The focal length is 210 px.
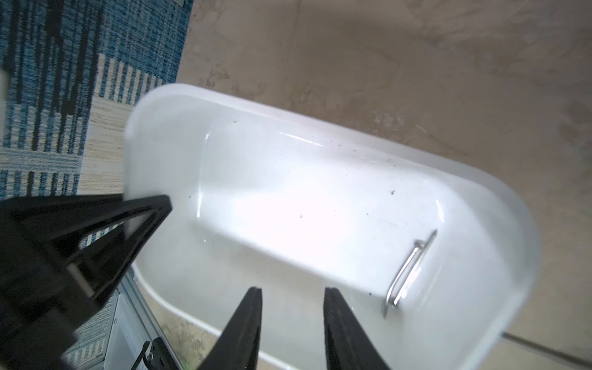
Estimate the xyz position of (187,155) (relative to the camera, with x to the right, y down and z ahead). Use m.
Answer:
(-0.095, -0.024, 0.188)

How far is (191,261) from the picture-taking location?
0.672 ft

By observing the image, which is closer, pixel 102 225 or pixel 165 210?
pixel 102 225

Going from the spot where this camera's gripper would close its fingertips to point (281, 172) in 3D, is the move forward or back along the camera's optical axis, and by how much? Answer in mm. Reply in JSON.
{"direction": "forward", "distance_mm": 100}

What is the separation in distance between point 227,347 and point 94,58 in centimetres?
51.4

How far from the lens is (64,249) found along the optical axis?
12.2cm

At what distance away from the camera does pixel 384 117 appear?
19.7cm

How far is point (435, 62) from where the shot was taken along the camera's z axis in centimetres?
17.6

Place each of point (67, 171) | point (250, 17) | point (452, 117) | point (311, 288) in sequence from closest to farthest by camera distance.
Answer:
1. point (452, 117)
2. point (311, 288)
3. point (250, 17)
4. point (67, 171)

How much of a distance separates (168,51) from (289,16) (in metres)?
0.33

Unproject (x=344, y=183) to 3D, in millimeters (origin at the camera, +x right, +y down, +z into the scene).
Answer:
(46, 0, 185)

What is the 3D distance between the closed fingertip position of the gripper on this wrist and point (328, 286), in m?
0.12

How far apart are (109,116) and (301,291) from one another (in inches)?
18.78

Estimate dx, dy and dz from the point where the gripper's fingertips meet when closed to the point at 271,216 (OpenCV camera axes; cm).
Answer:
(-2.1, -2.0, 11.0)

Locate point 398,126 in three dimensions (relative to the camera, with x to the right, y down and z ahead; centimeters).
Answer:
(9.7, -4.9, 19.0)

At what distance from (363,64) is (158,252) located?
10.24 inches

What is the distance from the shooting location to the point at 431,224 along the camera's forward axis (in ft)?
0.56

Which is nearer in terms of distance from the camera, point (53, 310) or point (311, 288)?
point (53, 310)

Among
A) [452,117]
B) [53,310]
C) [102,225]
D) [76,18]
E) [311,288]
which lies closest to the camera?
[53,310]

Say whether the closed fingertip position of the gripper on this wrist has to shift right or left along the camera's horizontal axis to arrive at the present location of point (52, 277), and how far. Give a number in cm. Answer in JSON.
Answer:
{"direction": "left", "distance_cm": 12.8}

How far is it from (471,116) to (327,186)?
0.12 metres

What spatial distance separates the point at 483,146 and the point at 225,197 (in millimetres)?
224

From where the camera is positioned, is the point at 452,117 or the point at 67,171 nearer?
the point at 452,117

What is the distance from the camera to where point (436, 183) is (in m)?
0.17

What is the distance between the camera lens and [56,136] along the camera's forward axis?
361mm

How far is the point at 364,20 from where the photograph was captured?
0.689 feet

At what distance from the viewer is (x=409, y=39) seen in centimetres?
18.7
